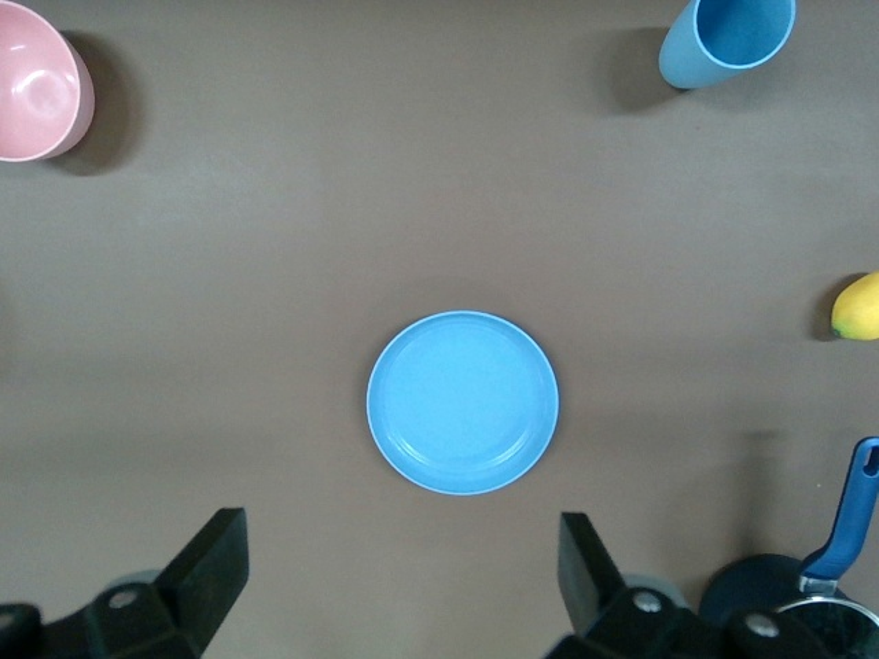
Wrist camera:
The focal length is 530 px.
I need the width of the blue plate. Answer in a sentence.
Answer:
To fit around the blue plate, the fingers should spread 19.9 cm.
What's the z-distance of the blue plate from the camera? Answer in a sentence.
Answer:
Judging by eye, the blue plate is 56.6 cm from the camera.
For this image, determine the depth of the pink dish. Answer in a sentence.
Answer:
Looking through the camera, the pink dish is about 51.8 cm away.
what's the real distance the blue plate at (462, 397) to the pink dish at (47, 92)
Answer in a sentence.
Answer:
The segment joining the blue plate at (462, 397) and the pink dish at (47, 92) has a length of 51.3 cm.
